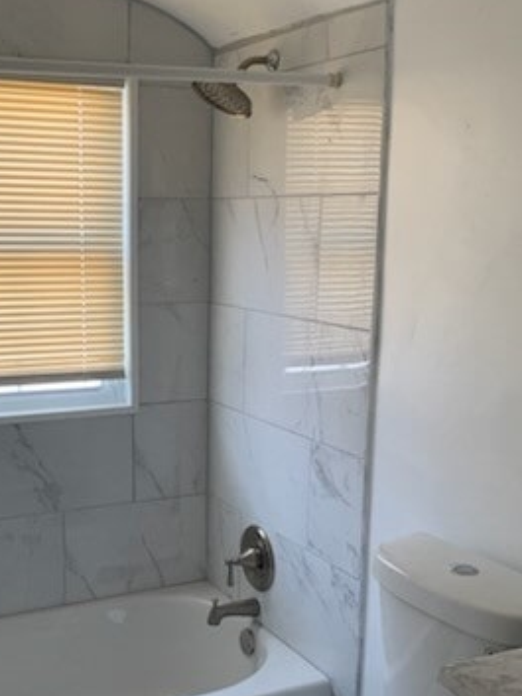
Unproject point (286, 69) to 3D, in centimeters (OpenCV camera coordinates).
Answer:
(6, -72, 253)

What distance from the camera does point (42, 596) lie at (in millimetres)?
2805

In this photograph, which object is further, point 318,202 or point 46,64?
point 318,202

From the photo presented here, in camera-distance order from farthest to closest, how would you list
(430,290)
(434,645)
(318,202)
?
1. (318,202)
2. (430,290)
3. (434,645)

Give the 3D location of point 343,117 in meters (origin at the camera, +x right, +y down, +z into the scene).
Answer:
(0.19, -0.55, 2.32)

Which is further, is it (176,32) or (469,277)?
(176,32)

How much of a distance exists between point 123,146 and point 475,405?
1.43 metres

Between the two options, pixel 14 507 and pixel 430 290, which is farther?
pixel 14 507

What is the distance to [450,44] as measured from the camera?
199 centimetres

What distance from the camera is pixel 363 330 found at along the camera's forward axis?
2263 mm

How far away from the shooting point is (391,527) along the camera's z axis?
219cm

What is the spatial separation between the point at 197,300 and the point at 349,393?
0.82 meters

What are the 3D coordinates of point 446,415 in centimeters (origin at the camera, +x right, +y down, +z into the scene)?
(39, 15, 201)

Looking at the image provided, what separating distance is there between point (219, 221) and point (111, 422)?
0.70 metres

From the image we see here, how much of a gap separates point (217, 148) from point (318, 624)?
56.9 inches

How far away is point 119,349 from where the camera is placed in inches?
114

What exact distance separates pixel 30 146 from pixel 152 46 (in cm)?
47

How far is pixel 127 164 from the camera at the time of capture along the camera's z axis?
9.25 feet

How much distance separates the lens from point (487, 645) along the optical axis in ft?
5.26

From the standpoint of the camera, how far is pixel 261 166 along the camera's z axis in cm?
267

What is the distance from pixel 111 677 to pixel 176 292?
1242mm

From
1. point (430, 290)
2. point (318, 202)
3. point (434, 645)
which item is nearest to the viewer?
point (434, 645)

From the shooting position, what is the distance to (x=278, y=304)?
2604 millimetres
